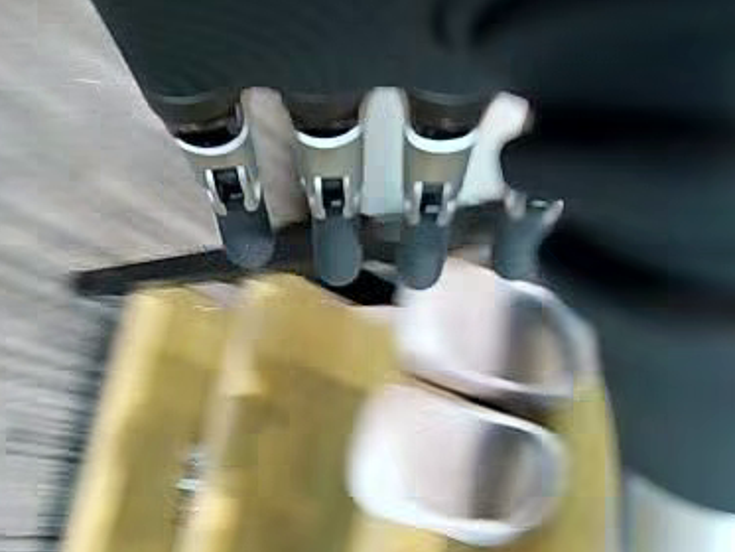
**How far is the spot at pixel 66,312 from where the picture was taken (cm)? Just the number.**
69.3

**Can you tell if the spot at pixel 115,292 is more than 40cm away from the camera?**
Yes.

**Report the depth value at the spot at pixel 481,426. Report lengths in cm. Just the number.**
43.1

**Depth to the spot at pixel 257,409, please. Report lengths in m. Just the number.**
0.522

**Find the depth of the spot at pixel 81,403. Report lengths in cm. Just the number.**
69.7

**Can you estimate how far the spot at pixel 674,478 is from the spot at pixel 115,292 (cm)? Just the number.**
67.2

